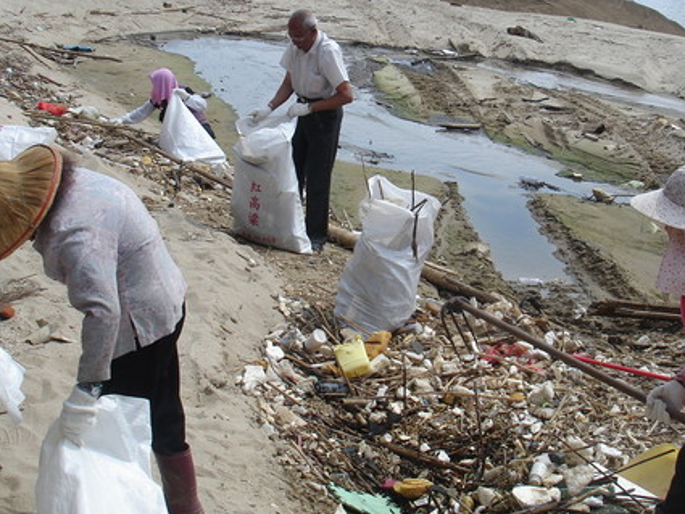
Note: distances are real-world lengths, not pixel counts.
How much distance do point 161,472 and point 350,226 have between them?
4.07 meters

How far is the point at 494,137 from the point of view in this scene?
1093 centimetres

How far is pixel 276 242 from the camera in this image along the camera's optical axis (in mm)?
5705

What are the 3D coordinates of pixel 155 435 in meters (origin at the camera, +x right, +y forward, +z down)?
(-0.62, 2.70, 0.59)

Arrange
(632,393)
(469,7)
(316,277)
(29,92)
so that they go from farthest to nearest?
1. (469,7)
2. (29,92)
3. (316,277)
4. (632,393)

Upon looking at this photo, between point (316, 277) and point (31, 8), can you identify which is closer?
point (316, 277)

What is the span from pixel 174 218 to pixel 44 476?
3.73m

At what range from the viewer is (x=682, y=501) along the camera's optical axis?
268 centimetres

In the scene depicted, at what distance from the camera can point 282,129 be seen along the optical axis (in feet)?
17.8

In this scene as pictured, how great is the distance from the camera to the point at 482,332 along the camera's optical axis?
4.77 metres

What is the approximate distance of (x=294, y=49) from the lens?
5592 mm

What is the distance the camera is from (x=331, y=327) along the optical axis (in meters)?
4.70

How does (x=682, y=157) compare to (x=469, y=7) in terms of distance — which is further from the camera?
(x=469, y=7)

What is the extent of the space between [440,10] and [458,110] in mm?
10535

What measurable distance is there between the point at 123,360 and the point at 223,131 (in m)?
7.19

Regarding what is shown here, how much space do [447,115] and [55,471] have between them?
10408mm

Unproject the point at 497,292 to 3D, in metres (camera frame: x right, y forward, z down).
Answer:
(1.14, 5.79, 0.26)

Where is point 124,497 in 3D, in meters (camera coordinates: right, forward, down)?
(-0.59, 2.22, 0.65)

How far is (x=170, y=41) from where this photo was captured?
1549cm

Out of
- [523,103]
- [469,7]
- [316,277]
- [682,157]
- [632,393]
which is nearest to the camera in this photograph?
[632,393]

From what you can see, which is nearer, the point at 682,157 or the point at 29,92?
the point at 29,92

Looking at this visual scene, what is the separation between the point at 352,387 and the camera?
4079 millimetres

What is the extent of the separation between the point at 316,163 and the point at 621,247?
3129mm
